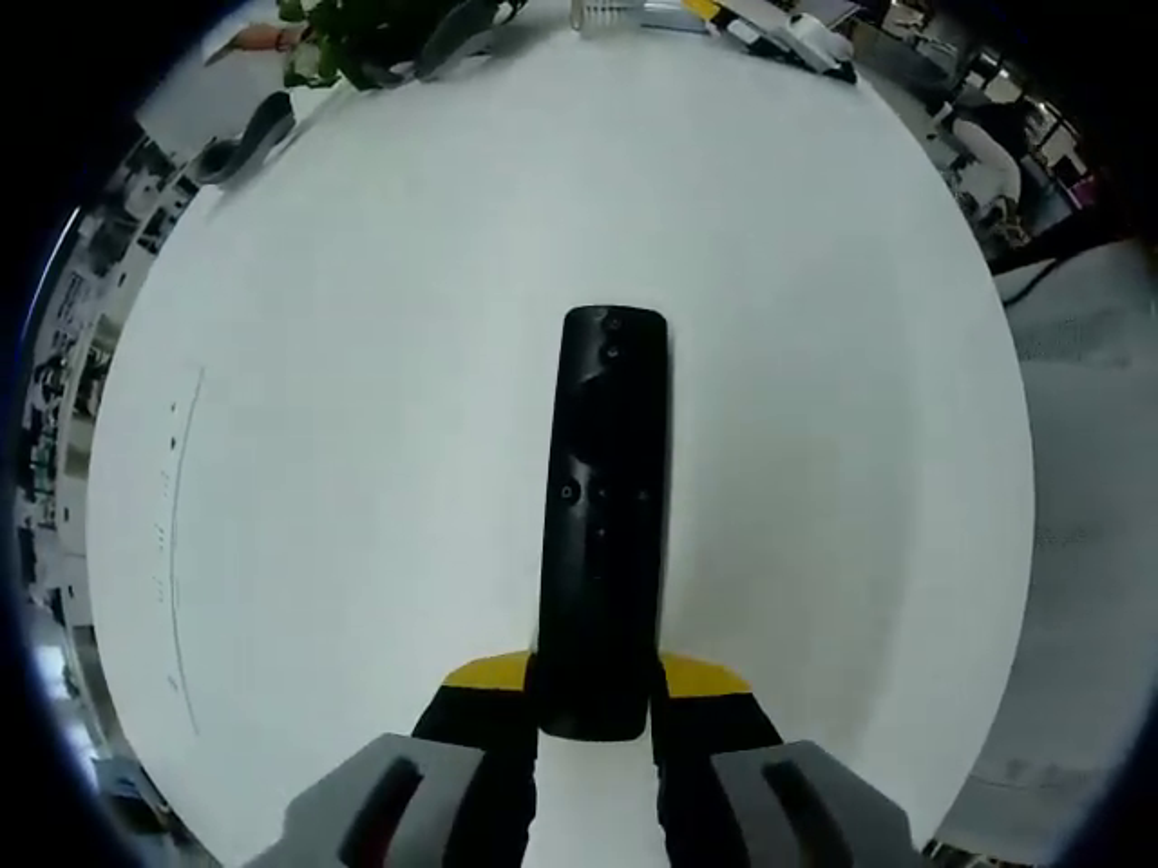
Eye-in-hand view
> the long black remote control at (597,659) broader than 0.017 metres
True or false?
true
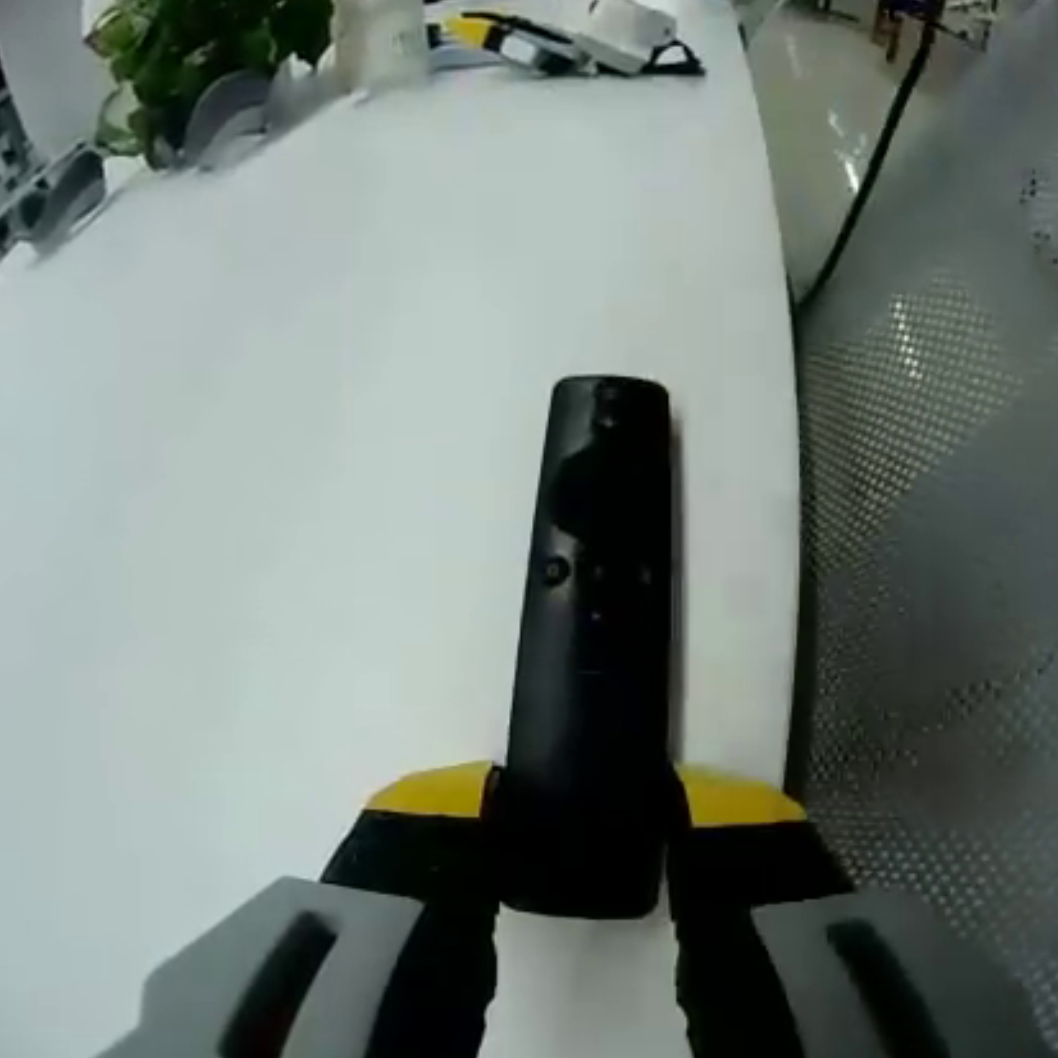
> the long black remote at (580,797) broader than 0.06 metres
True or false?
false
